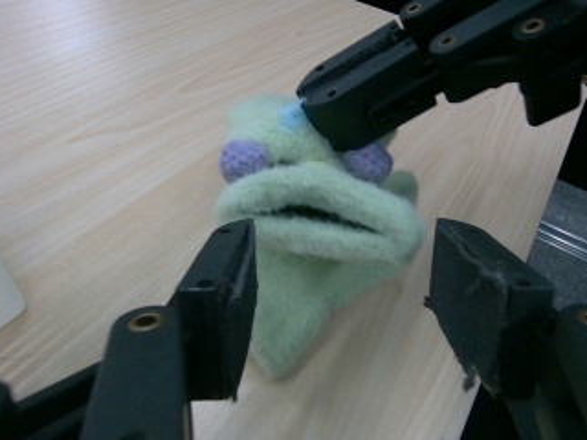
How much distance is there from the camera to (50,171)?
23.0 cm

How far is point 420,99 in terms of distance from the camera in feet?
0.398

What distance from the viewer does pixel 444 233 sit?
9.2 centimetres

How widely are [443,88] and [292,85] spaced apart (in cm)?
21.3

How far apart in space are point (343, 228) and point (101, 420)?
0.284ft

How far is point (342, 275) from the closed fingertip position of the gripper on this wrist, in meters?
0.056

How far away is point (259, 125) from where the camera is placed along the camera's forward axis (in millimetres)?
137

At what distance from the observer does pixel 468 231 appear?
90 millimetres

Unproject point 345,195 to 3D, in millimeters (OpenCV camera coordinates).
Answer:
(16, -7, 119)

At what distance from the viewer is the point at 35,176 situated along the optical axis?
0.227 metres

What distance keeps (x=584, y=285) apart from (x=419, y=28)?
1119 mm

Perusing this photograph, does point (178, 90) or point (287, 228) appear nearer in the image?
point (287, 228)

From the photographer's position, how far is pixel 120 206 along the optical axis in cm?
21.6

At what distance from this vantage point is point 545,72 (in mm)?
104

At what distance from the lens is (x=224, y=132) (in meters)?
0.267

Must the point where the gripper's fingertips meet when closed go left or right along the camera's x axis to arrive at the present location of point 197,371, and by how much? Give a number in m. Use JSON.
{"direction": "left", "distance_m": 0.033}

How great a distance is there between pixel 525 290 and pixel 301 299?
0.101 m

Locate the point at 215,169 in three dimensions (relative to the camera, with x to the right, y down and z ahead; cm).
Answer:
(-4.6, -3.0, 24.1)

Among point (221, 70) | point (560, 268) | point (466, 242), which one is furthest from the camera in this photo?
point (560, 268)

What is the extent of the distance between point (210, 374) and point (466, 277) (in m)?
0.054

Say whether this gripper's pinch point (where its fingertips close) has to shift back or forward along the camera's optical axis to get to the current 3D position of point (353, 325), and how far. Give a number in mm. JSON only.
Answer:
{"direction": "forward", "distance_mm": 65}

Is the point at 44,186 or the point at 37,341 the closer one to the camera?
the point at 37,341

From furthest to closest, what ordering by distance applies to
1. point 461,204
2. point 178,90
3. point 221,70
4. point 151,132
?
point 221,70, point 178,90, point 151,132, point 461,204

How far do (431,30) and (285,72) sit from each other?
0.210 m

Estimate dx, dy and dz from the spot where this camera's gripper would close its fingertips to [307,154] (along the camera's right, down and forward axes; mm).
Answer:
(-11, -29, 18)

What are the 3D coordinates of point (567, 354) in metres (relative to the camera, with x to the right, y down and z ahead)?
(0.042, 0.021, 0.058)

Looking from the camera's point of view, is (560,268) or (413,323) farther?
(560,268)
